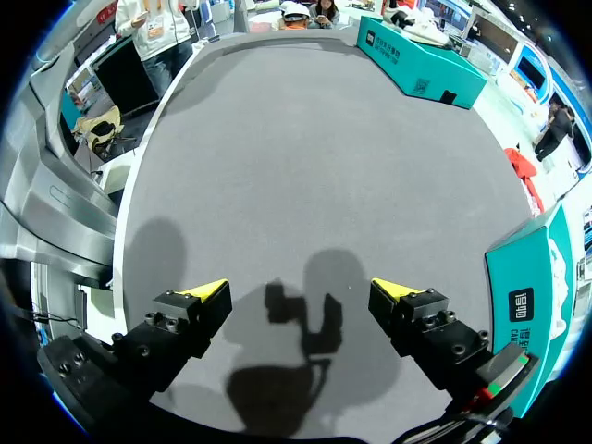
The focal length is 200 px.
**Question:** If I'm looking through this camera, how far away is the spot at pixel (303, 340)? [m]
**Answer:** 0.191 m.

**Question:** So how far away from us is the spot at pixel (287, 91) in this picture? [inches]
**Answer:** 14.2 in.

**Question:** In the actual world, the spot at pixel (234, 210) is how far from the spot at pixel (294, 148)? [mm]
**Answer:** 132 mm.

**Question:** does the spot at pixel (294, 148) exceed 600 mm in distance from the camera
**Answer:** No.

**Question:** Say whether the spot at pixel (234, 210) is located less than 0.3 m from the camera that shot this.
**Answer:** Yes.

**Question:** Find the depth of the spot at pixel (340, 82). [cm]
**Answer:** 38.0 cm.

